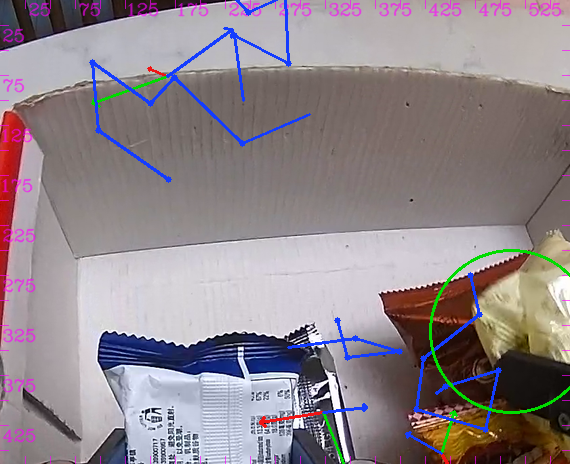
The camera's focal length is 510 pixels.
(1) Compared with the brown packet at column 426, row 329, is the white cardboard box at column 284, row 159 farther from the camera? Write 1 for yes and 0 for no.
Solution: 1
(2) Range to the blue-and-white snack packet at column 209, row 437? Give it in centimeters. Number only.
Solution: 13.3
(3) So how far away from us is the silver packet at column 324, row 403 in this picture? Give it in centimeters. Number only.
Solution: 20.5
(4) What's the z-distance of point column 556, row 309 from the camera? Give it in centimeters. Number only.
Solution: 14.1
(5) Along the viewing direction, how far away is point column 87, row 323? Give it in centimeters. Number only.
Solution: 23.4
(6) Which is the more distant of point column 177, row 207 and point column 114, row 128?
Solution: point column 177, row 207
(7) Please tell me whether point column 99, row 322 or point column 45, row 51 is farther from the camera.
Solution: point column 45, row 51
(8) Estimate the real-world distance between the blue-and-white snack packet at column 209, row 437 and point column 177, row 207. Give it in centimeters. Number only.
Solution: 12.9
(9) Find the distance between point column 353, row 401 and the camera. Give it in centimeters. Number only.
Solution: 22.8
